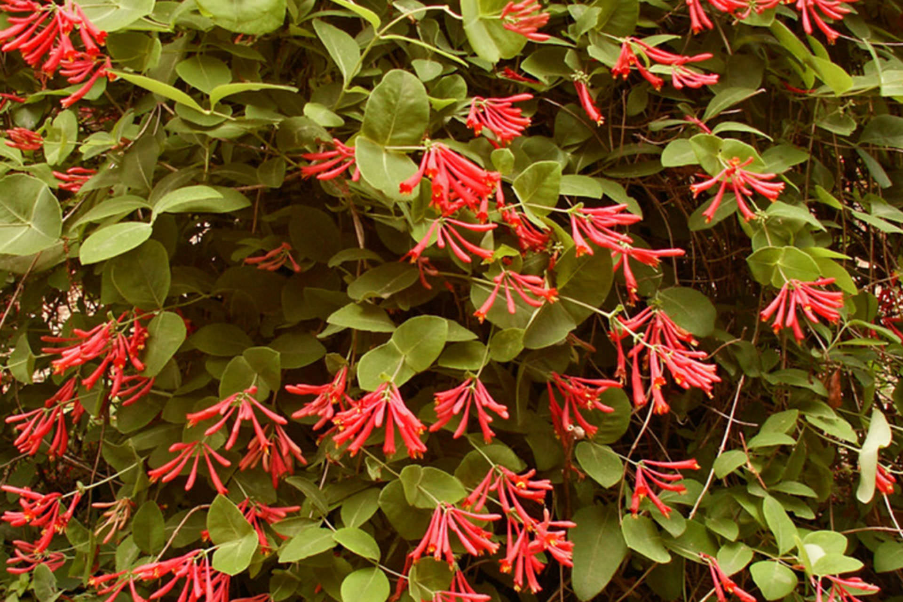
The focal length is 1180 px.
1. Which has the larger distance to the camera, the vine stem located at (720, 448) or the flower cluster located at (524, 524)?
the vine stem
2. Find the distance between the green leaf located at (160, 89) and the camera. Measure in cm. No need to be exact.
roughly 83 centimetres
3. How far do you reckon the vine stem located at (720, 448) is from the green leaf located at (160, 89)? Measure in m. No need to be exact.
roughly 0.54 metres
